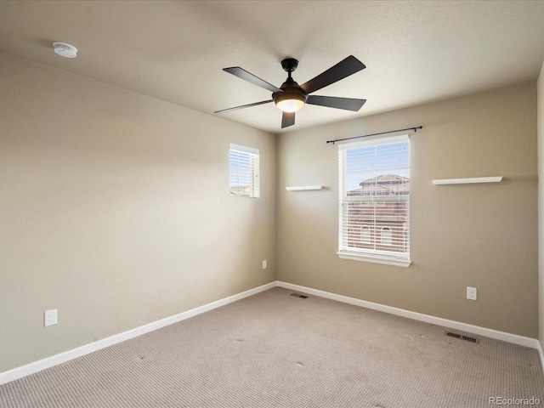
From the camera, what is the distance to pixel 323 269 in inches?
170

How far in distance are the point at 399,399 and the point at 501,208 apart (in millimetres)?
2148

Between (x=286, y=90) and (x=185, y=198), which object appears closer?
(x=286, y=90)

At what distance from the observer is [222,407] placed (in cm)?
196

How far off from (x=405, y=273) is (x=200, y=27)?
11.1 ft

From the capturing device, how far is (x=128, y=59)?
7.75 ft

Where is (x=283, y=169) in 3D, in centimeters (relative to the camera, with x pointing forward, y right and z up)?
(481, 19, 58)

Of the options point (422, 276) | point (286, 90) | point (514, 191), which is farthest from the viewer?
point (422, 276)

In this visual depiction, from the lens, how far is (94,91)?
9.01 feet

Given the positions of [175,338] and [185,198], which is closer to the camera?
[175,338]

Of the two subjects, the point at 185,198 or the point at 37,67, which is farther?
the point at 185,198

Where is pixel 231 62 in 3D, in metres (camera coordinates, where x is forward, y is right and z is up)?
(2.42, -0.34, 1.19)

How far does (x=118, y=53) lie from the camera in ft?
7.45

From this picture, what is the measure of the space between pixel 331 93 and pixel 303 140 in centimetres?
153

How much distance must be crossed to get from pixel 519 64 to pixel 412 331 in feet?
8.96

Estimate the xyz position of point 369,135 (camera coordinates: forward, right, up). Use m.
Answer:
(3.85, 1.31, 0.92)

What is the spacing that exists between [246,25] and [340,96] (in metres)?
1.51

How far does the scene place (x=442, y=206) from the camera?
3285 mm

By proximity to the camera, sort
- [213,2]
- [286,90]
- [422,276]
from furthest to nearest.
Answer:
[422,276]
[286,90]
[213,2]

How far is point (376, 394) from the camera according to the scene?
6.89 ft

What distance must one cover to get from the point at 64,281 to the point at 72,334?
0.49 meters

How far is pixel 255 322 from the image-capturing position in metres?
3.39

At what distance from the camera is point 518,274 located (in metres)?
2.85
